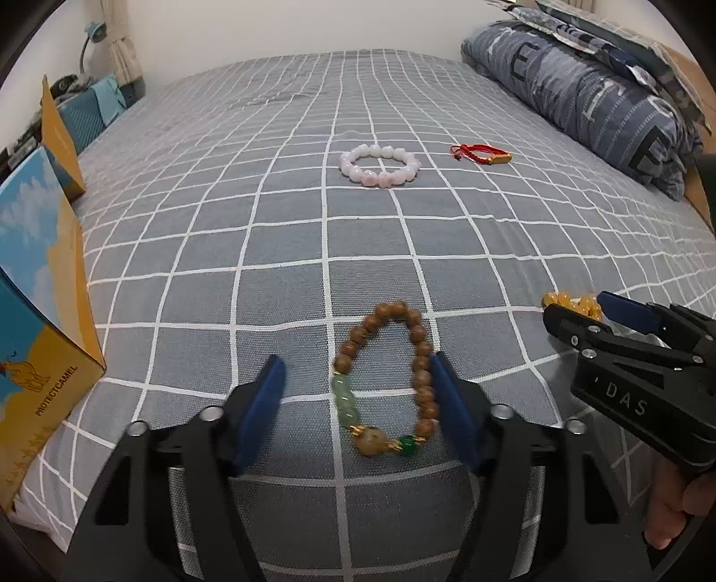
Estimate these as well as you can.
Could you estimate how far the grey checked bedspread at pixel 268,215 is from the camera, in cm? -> 17.4 centimetres.
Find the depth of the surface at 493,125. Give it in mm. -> 374 millimetres.
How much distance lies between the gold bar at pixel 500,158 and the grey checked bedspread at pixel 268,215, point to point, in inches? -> 9.5 inches.
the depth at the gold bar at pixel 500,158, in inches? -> 9.5 inches.
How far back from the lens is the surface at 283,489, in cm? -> 7.9 centimetres.
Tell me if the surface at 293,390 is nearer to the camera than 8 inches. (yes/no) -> Yes.
